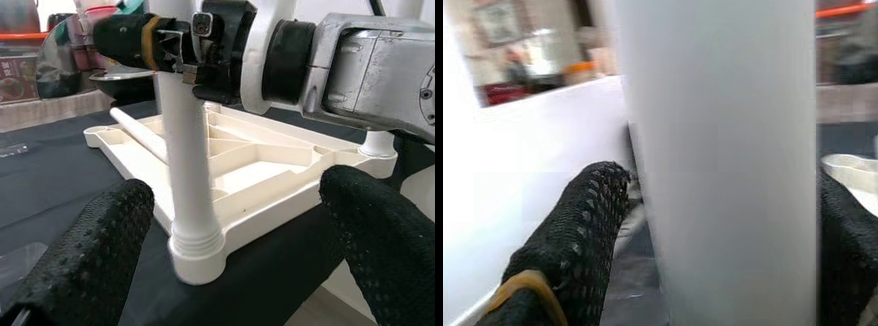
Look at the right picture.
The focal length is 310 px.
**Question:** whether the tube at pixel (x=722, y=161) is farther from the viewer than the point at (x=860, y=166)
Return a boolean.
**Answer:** False

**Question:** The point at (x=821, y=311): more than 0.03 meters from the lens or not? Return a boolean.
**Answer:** True

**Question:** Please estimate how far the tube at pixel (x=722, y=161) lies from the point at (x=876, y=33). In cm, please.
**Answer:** I'd say 109.3 centimeters.

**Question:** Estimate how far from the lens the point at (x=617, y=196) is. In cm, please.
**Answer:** 8.7 centimeters.

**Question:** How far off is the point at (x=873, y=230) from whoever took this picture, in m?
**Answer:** Around 0.059 meters.

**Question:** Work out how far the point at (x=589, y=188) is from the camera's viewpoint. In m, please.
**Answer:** The point at (x=589, y=188) sits about 0.076 meters away.

